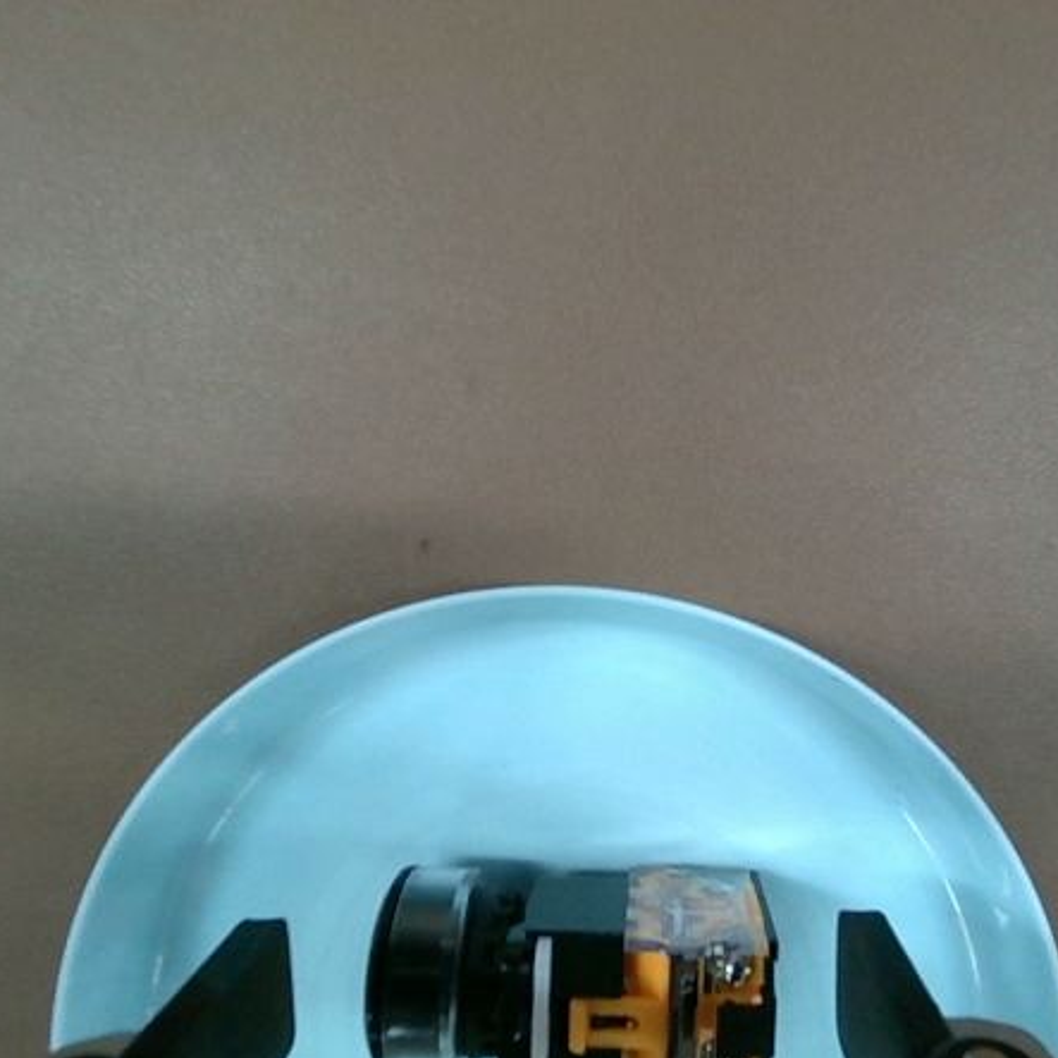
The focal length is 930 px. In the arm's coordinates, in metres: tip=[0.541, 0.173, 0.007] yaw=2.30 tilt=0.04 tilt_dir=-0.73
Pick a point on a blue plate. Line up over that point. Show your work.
Blue plate: at (576, 720)
Spot straight below the gripper: (570, 933)
Error right in the image: about 0.000 m
Error up in the image: about 0.035 m
Image right, in the arm's axes = (cos(yaw), sin(yaw)) = (cos(2.30), sin(2.30)) = (-0.666, 0.746)
Image up, in the arm's axes = (-sin(yaw), cos(yaw)) = (-0.746, -0.666)
Move = error right * image right + error up * image up = 0.000 * (-0.666, 0.746) + 0.035 * (-0.746, -0.666) = (-0.026, -0.023) m
Target = tip + move = (0.541, 0.173) + (-0.026, -0.023) = (0.515, 0.150) m
Length of the move = sqrt((-0.026)^2 + (-0.023)^2) = 0.035 m
Lined up to begin with (within 0.02 m)? 0.035 >= 0.02, so no
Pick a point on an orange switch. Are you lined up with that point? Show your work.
Orange switch: at (634, 989)
Spot straight below the gripper: (570, 933)
Error right in the image: about 0.011 m
Error up in the image: about -0.002 m
Image right, in the arm's axes = (cos(yaw), sin(yaw)) = (cos(2.30), sin(2.30)) = (-0.666, 0.746)
Image up, in the arm's axes = (-sin(yaw), cos(yaw)) = (-0.746, -0.666)
Move = error right * image right + error up * image up = 0.011 * (-0.666, 0.746) + (-0.002) * (-0.746, -0.666) = (-0.006, 0.010) m
Target = tip + move = (0.541, 0.173) + (-0.006, 0.010) = (0.535, 0.183) m
Length of the move = sqrt((-0.006)^2 + 0.010^2) = 0.012 m
Lined up (within 0.02 m)? 0.012 < 0.02, so yes
